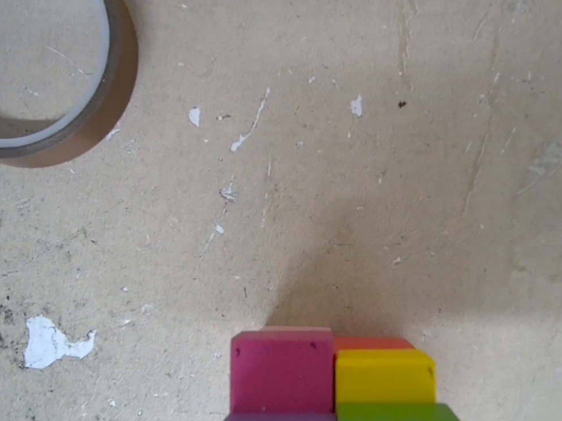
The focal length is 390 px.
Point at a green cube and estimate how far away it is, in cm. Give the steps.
Location: (363, 418)
Edge pixels: (336, 418), (459, 420)
Size in the image = sqrt((459 - 336)**2 + (420 - 418)**2) = 123 px
True size ~ 3.0 cm
Distance from the camera = focal length * true size / size in the image = 390 * 3.0 / 123 = 9.5 cm
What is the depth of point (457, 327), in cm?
16.8
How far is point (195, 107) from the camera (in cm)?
17.1
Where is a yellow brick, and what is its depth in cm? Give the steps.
Location: (375, 375)
Edge pixels: (336, 376), (434, 375)
Size in the image = sqrt((434 - 336)**2 + (376 - 375)**2) = 98 px
True size ~ 2.7 cm
Distance from the camera = focal length * true size / size in the image = 390 * 2.7 / 98 = 10.7 cm
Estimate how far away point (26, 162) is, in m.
0.161
